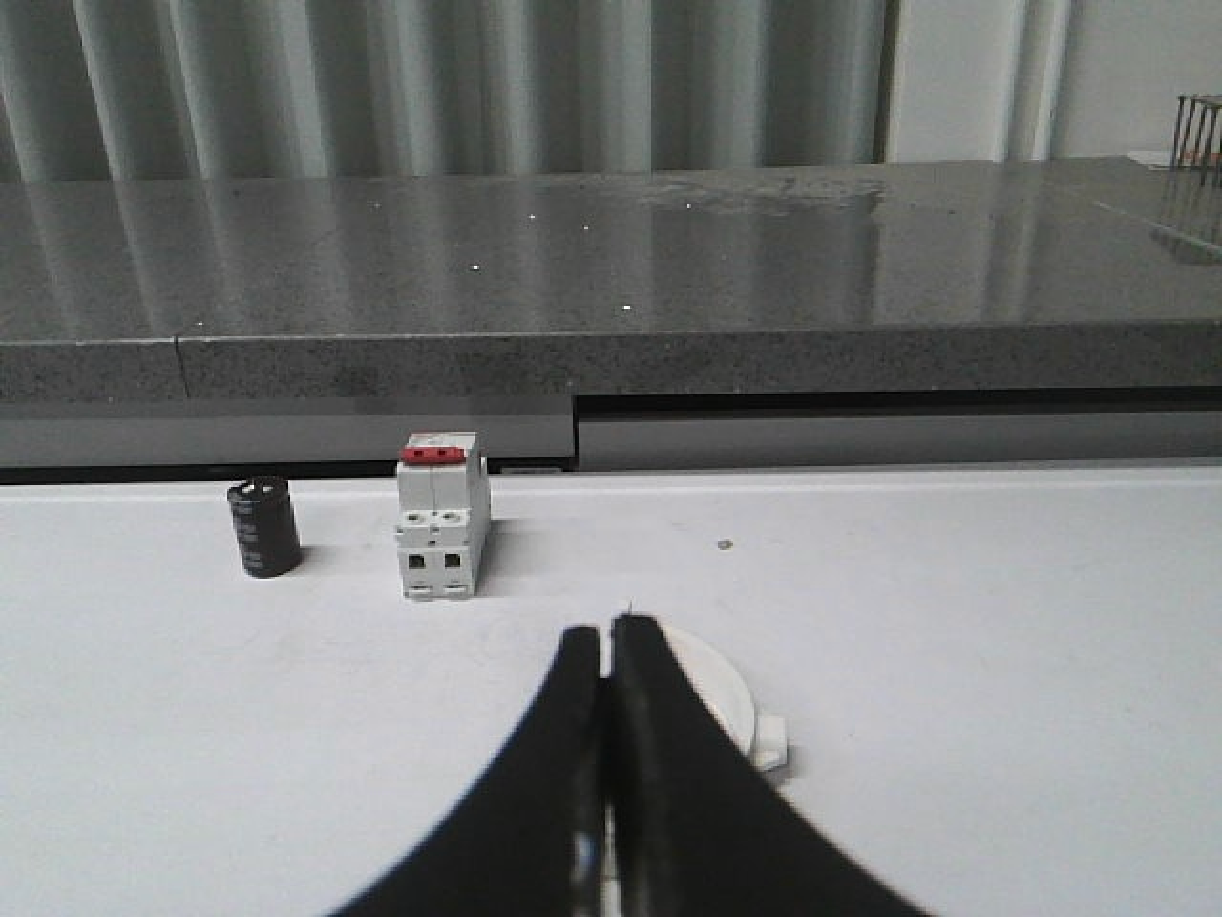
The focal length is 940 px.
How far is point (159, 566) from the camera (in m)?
0.51
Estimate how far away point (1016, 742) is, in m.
0.37
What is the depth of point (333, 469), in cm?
59.8
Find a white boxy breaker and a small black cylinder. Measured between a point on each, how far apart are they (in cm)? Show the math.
White boxy breaker: pixel (443, 469), depth ≈ 46.0 cm
Small black cylinder: pixel (260, 507), depth ≈ 48.2 cm
Offset across the image ≈ 9.9 cm
Depth offset = 48.2 - 46.0 = 2.2 cm
Distance = √(offset across the image² + depth offset²) = √(9.9² + 2.2²) = 10.1 cm
